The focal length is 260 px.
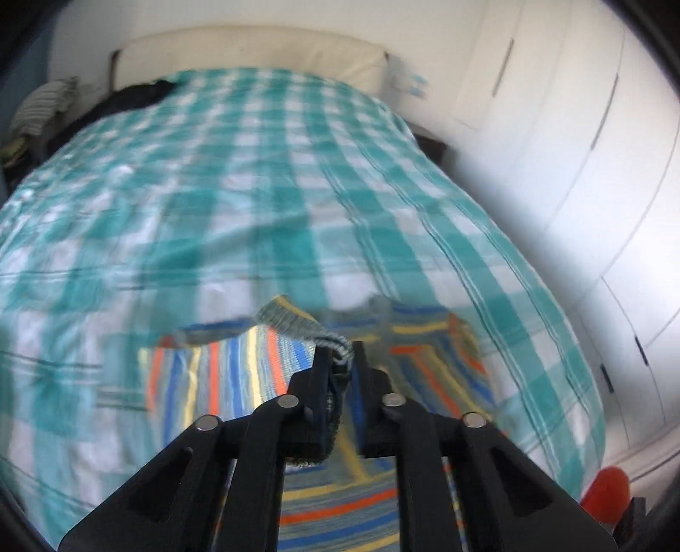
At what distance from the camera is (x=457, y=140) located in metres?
1.516

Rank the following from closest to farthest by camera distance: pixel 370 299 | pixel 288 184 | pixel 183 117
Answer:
pixel 370 299, pixel 288 184, pixel 183 117

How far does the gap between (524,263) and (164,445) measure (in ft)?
2.412

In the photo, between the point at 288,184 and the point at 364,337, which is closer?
the point at 364,337

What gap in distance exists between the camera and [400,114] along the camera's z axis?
1.508 meters

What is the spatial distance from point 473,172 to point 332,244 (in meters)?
1.495

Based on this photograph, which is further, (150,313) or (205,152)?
(205,152)

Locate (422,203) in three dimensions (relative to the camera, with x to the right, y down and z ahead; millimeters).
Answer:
(204, -188, 585)

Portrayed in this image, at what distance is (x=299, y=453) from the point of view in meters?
0.066

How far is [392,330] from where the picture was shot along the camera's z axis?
1.070 ft

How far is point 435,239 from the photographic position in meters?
0.494

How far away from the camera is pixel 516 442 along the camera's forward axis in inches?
9.69

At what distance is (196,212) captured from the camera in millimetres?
405

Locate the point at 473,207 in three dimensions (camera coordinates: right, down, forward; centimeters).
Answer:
(38.5, -21.0, 65.1)

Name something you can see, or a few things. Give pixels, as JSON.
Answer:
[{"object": "sleeve cuff", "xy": [338, 346]}]

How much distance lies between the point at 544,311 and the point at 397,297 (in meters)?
0.357

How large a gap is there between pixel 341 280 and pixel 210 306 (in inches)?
7.08

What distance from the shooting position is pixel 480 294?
0.418 m
